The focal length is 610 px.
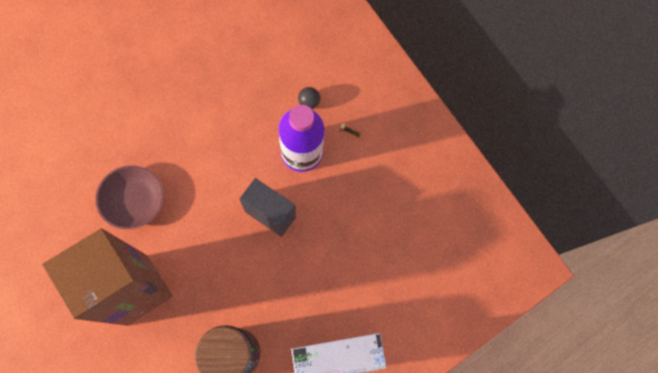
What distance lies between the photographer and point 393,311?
2.741 feet

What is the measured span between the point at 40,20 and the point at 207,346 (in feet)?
1.871

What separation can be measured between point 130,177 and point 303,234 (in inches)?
10.03

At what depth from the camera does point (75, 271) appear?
0.641m

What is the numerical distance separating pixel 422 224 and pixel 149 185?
0.389m

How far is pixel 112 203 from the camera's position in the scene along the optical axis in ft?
2.803

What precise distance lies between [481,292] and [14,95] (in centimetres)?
72.3

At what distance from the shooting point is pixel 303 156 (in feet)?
2.660

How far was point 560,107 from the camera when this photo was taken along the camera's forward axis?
0.970 metres

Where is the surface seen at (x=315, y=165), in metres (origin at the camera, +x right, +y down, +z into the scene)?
(-0.019, -0.030, 0.874)

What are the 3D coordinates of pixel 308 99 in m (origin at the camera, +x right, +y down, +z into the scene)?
(-0.029, -0.125, 0.878)

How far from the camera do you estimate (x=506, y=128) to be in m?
1.165

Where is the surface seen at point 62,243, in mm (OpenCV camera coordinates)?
(-363, 77, 843)

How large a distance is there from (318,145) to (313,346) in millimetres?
267

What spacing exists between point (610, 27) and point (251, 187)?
51.0cm

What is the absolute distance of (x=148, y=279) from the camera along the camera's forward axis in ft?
2.402

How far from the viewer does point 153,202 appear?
856 mm

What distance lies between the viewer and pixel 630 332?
61.84 inches
